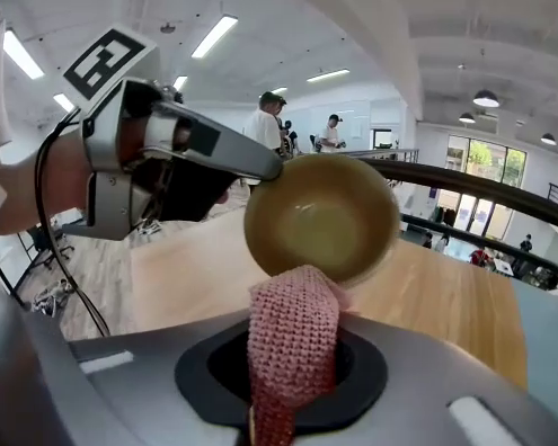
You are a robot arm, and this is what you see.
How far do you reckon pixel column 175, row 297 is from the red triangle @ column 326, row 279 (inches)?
I can't answer that: there isn't a red triangle in the photo.
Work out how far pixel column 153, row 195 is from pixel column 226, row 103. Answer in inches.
277.6 inches
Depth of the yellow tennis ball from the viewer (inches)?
I can't answer that: there isn't a yellow tennis ball in the photo.
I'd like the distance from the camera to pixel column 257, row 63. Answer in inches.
156.4 inches
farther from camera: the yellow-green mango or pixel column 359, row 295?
I don't see the yellow-green mango anywhere in the frame.
